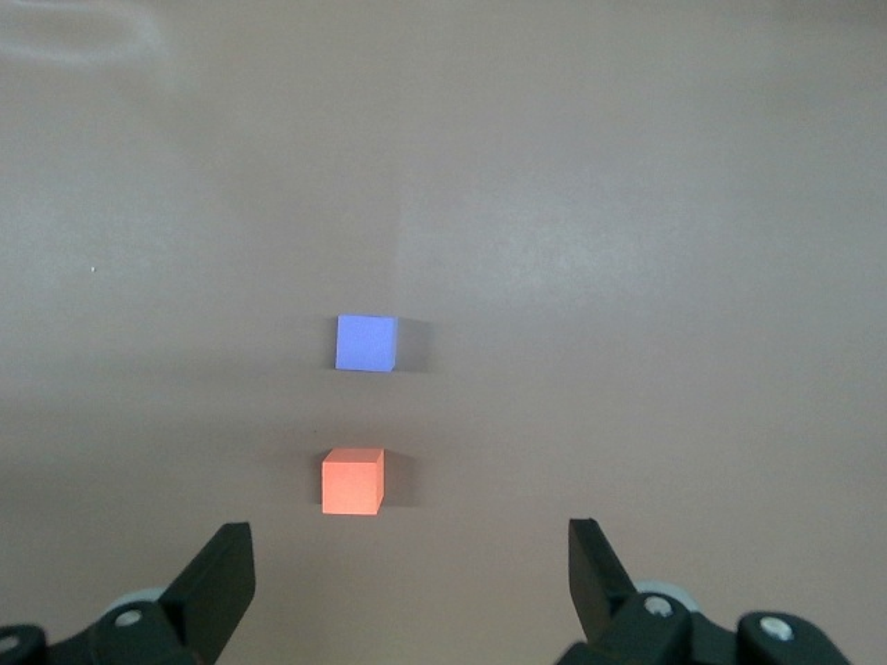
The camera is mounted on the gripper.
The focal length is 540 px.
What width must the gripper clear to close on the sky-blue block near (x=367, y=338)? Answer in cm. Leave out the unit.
6.4
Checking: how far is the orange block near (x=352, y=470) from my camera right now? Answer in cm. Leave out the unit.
60.3
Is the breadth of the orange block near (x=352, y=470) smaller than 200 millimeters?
yes
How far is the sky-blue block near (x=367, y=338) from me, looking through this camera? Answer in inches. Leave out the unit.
23.2
